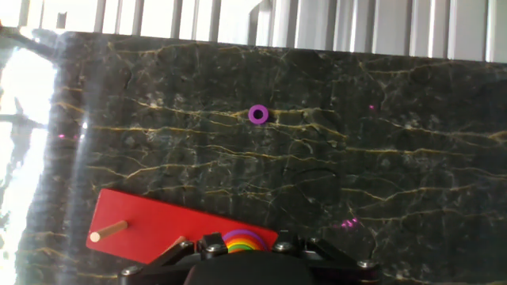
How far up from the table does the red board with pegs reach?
7.0cm
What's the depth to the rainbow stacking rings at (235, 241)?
32.0cm
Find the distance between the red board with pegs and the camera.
34.2cm
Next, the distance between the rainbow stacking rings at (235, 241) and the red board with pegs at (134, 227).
10.1cm
